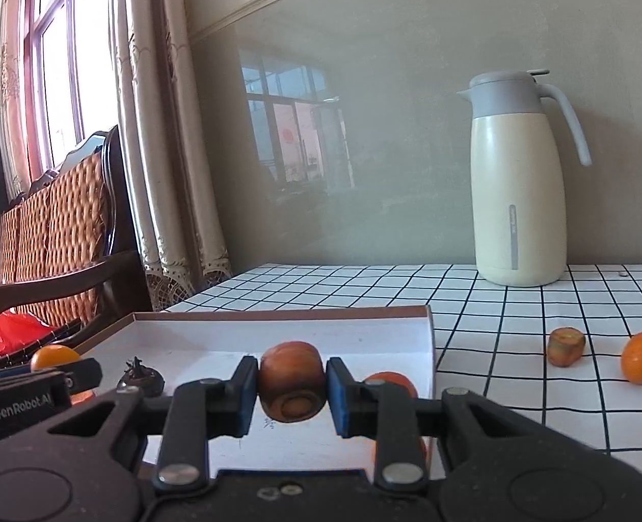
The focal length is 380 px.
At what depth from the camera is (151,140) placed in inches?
26.50

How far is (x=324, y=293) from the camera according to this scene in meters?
0.53

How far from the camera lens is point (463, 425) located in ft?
0.23

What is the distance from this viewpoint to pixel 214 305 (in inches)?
21.39

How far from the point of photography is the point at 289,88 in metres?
0.66

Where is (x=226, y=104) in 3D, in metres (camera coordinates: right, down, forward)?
(-0.194, -0.331, 0.737)

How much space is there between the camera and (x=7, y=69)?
1285 millimetres

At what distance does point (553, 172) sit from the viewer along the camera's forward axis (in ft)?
1.29

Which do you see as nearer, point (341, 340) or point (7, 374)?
point (7, 374)

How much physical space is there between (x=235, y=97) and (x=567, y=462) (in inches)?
31.41

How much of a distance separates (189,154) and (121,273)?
31.5 cm

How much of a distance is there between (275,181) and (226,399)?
658 millimetres

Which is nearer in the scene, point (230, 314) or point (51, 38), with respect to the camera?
point (230, 314)

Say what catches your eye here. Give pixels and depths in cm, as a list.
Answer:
- dark spiky-topped fruit (142,374): 28.6 cm
- black-and-white checked tablecloth (531,389): 23.8 cm
- brown stubby fruit (292,381): 12.1 cm

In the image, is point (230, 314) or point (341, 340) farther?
point (230, 314)

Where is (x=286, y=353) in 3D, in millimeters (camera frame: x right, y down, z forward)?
(-12, 32, 129)

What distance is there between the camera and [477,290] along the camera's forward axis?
445 millimetres

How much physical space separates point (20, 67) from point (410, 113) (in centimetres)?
205.6
